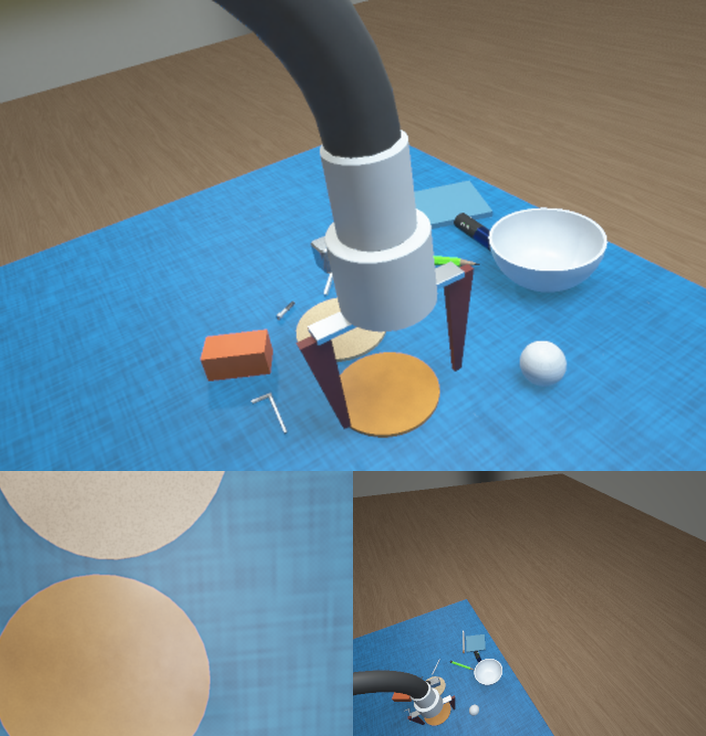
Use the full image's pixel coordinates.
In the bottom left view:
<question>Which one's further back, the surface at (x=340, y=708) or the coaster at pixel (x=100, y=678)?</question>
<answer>the surface at (x=340, y=708)</answer>
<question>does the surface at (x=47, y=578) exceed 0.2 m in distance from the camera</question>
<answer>nope</answer>
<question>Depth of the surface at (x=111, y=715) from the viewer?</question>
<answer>0.120 m</answer>
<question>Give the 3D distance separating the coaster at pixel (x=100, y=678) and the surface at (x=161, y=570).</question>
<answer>0.056 m</answer>
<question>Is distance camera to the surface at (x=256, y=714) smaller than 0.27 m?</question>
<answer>yep</answer>
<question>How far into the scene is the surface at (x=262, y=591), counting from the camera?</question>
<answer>0.132 m</answer>
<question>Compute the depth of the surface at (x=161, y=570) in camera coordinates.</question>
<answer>0.122 m</answer>
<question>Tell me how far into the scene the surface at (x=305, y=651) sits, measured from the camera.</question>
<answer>0.138 m</answer>
